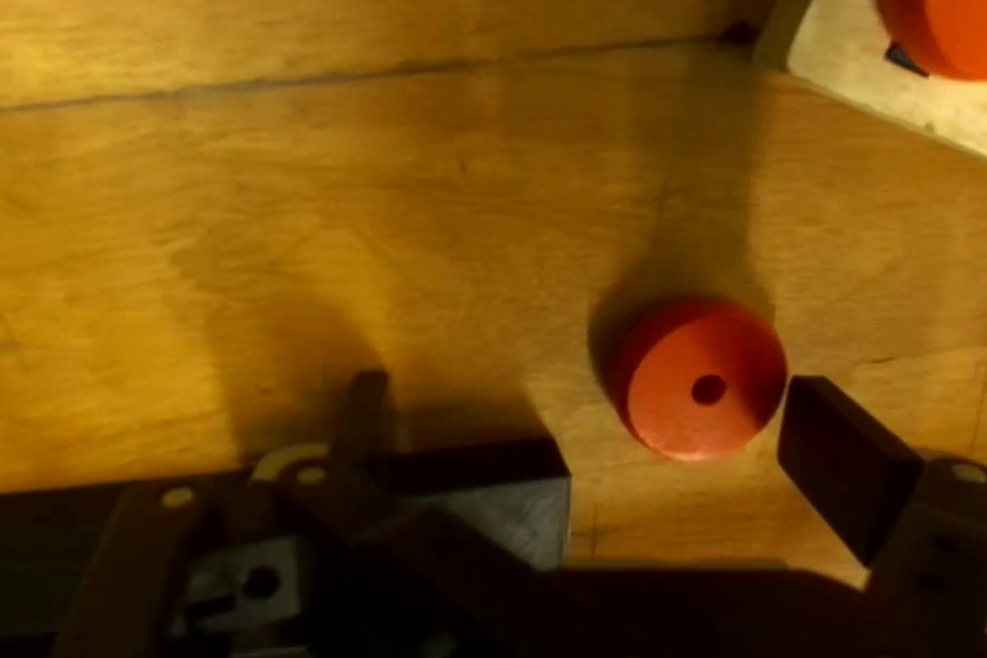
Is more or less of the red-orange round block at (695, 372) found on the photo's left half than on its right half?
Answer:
less
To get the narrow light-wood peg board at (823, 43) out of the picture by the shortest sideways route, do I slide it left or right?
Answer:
right
